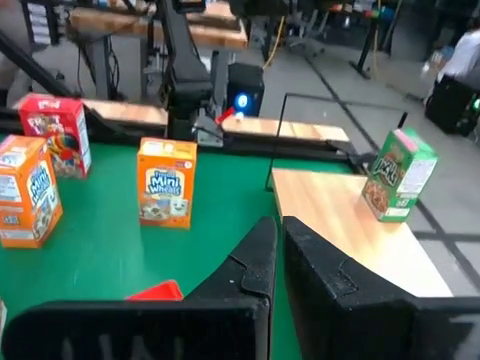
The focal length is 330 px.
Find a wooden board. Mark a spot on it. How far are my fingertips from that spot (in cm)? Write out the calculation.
Where the fingertips would meet: pixel (286, 233), depth ≈ 10.9 cm
Wooden board: pixel (319, 198), depth ≈ 51.7 cm
Forward = object depth − fingertip depth = 51.7 − 10.9 = 40.8 cm
Right of the fingertips ≈ 9.2 cm
Down from the fingertips ≈ 1.4 cm
Distance = √(forward² + right² + down²) = √(40.8² + 9.2² + 1.4²) = 41.8 cm
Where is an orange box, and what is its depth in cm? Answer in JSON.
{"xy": [14, 170], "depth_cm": 33.9}
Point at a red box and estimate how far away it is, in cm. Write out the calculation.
Position in the image: (52, 115)
Edge pixels: (48, 95), (61, 176)
Size in the image = √((61 − 48)² + (176 − 95)²) = 82 px
Real size ≈ 12.5 cm
Depth = focal length × real size ÷ size in the image = 330 × 12.5 ÷ 82 = 50.3 cm
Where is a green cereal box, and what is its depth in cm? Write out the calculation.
Position in the image: (403, 166)
Edge pixels: (377, 218), (418, 137)
Size in the image = √((418 − 377)² + (218 − 137)²) = 91 px
Real size ≈ 13.0 cm
Depth = focal length × real size ÷ size in the image = 330 × 13.0 ÷ 91 = 47.1 cm
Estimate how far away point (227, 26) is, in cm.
163.1
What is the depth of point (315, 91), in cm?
342.3
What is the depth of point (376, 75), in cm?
421.5
